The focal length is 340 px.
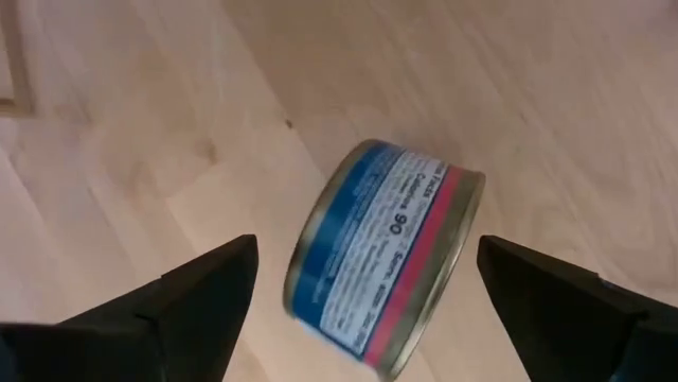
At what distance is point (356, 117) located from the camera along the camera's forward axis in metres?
0.178

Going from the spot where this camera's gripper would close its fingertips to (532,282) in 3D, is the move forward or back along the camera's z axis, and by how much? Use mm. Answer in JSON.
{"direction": "back", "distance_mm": 23}

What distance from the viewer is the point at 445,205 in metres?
0.099

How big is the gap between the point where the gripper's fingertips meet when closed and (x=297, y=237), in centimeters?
9.1

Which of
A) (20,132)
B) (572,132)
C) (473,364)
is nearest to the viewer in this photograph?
(572,132)

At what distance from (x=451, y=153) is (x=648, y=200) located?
88mm

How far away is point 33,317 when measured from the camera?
0.250 m

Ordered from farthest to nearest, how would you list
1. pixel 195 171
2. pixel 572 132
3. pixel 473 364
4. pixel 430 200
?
1. pixel 195 171
2. pixel 473 364
3. pixel 572 132
4. pixel 430 200

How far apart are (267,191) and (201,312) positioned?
12.5 cm

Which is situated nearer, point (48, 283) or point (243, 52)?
point (243, 52)

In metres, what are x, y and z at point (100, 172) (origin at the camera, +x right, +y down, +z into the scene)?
(-0.158, -0.015, 0.222)

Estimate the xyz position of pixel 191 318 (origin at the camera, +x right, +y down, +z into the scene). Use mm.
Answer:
(-31, 25, 70)

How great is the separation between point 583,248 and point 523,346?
0.311ft

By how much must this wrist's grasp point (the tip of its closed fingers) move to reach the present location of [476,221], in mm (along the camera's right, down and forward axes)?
(57, -6, 60)

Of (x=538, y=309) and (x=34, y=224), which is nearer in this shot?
(x=538, y=309)

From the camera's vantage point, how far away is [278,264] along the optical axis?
198 millimetres

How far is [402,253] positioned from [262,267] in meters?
0.125

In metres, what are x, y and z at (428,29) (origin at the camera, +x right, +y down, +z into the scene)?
(0.042, -0.080, 0.165)

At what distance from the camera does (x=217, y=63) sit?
0.635ft

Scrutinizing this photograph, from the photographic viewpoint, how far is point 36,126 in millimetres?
230

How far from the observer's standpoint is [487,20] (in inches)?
6.25

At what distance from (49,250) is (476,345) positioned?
28.6 cm

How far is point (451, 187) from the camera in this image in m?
0.102

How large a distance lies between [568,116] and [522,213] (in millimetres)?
49

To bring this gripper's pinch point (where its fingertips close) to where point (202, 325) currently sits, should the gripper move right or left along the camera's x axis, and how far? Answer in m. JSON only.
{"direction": "left", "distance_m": 0.040}

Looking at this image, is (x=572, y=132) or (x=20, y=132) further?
(x=20, y=132)

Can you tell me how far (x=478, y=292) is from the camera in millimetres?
174
